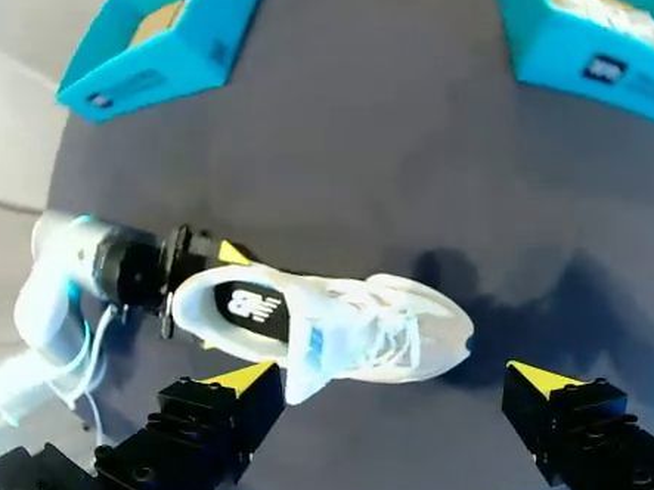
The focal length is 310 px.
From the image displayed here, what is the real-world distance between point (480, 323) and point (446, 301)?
60 millimetres

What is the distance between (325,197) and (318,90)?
14.6cm

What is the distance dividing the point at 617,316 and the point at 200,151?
0.60 m

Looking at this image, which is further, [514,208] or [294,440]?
[294,440]

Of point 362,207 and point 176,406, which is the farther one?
point 362,207

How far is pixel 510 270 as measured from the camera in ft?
0.97

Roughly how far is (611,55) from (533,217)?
228 mm

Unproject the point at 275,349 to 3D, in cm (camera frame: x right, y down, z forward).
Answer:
(-5.5, 10.3, 29.9)

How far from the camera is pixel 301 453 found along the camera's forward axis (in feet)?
1.11

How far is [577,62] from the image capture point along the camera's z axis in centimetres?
22.3

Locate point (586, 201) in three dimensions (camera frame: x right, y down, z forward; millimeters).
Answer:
(305, -57, 273)

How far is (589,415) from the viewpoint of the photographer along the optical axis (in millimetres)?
51

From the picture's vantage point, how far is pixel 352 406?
32.7 centimetres

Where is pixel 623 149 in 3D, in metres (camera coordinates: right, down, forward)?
(0.384, -0.137, 0.258)

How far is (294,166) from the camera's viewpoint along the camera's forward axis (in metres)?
0.37

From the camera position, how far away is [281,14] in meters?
0.40

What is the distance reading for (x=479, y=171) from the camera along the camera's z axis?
31.1 cm

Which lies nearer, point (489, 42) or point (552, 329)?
point (552, 329)

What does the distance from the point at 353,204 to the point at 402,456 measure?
0.31 metres

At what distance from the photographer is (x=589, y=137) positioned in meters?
0.27

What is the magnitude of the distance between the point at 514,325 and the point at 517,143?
0.21 m
